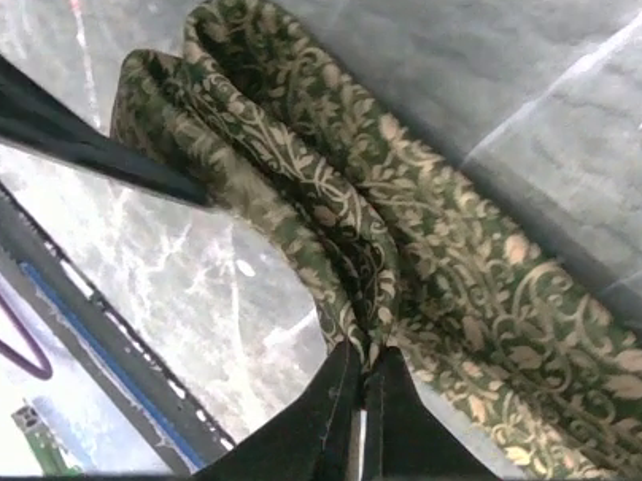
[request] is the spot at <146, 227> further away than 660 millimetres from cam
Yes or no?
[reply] No.
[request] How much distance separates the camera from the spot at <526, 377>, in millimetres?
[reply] ~134 millimetres.
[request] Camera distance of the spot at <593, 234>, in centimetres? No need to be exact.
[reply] ~12 centimetres.
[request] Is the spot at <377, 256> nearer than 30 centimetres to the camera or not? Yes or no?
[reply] Yes.
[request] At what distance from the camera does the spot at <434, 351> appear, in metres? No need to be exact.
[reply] ~0.15 metres.
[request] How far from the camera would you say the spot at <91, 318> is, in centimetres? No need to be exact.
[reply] ~42 centimetres.
